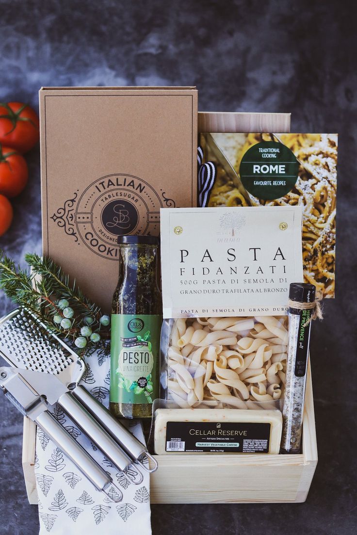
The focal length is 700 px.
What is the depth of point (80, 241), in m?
0.859
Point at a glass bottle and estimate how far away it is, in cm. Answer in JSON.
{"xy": [135, 328], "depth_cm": 79.4}
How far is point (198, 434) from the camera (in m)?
0.769
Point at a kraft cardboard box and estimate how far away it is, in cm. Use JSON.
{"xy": [112, 172], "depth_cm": 85.0}
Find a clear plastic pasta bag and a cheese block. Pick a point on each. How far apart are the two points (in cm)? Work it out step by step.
Clear plastic pasta bag: at (225, 362), depth ≈ 78.8 cm
Cheese block: at (217, 431), depth ≈ 76.9 cm
Difference in the image plane ≈ 7.4 cm
Depth difference = 78.8 − 76.9 = 1.9 cm
Straight-line distance = √(difference in the image plane² + depth difference²) = √(7.4² + 1.9²) = 7.6 cm
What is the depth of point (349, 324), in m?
0.995
